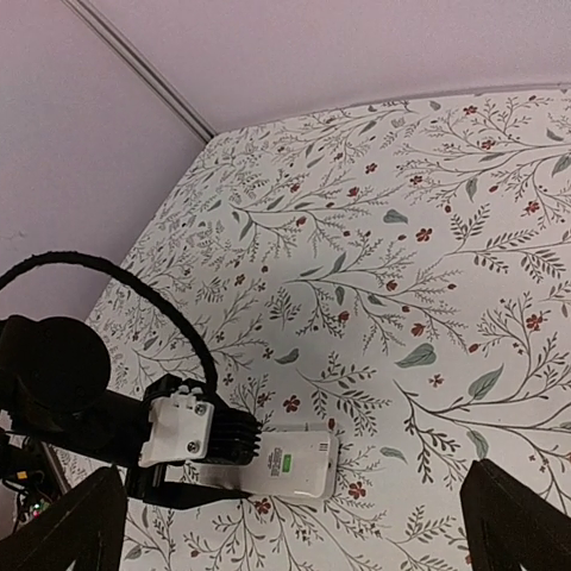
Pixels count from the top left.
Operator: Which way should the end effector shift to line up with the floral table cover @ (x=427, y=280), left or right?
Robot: Right.
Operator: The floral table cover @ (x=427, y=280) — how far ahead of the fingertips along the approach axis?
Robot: ~24.9 cm.
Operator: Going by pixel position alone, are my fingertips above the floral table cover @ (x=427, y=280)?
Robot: No.
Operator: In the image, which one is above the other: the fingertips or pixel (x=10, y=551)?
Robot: The fingertips.
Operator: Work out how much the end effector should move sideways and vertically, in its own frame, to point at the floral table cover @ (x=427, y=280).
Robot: 12.2 cm to the right, then 5.3 cm down.
